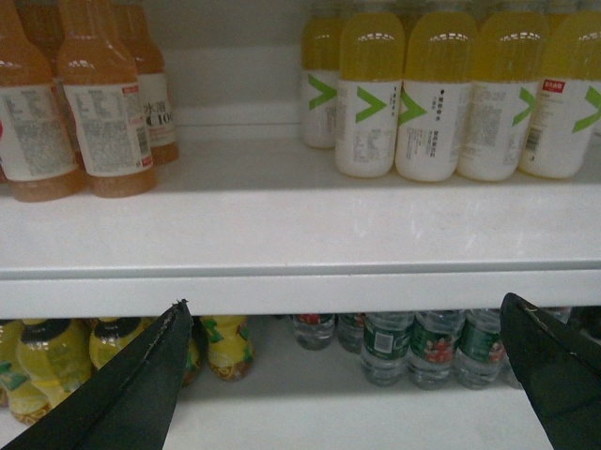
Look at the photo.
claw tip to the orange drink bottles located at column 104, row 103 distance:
33 centimeters
